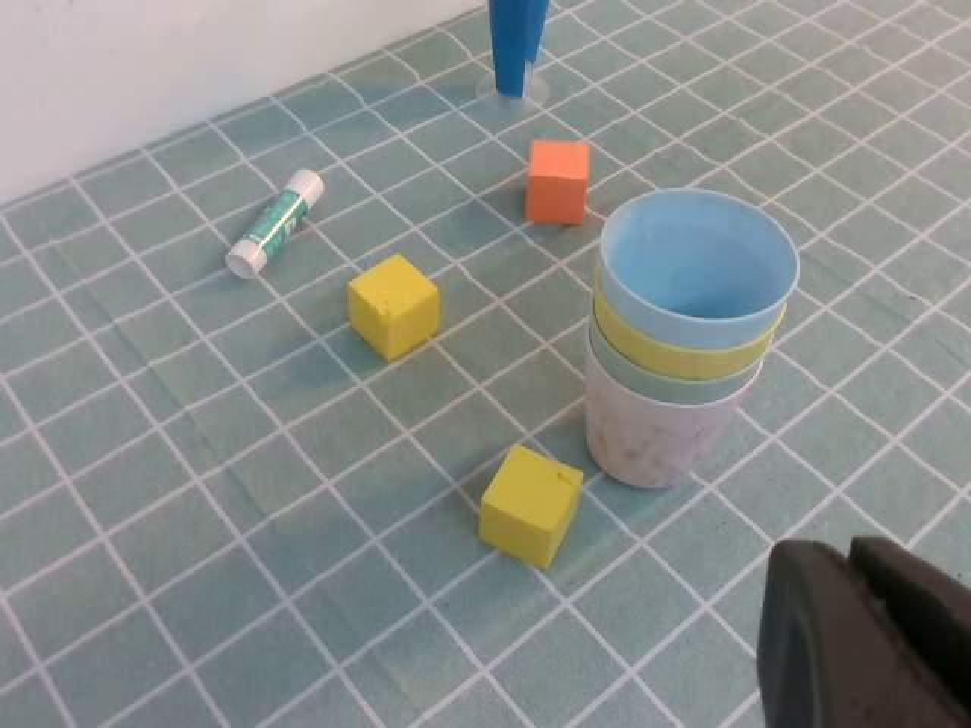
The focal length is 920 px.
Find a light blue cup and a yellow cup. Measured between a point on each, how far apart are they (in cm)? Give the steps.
Light blue cup: pixel (700, 269), depth ≈ 39.2 cm
Yellow cup: pixel (653, 355), depth ≈ 35.9 cm
Difference across the image ≈ 4.5 cm
Depth difference = 39.2 − 35.9 = 3.3 cm
Straight-line distance = √(difference across the image² + depth difference²) = √(4.5² + 3.3²) = 5.6 cm
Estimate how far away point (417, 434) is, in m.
0.468
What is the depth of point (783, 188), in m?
0.602
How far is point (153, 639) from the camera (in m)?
0.398
